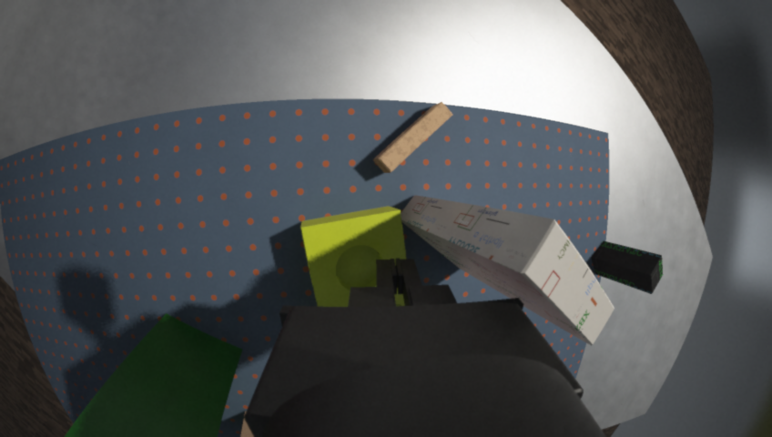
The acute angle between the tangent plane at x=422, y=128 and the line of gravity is 90°.
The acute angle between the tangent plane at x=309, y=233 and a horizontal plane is 0°.
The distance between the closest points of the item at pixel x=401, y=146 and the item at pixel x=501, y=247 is 2.6 centimetres.
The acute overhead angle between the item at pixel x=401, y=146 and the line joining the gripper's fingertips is 42°.
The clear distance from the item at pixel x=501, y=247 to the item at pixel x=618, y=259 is 16.4 centimetres.
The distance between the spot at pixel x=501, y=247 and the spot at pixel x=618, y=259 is 24.8 centimetres.
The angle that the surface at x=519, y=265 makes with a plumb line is 0°.
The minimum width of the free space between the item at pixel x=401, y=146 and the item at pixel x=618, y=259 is 22.9 centimetres.
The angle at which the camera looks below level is 73°.
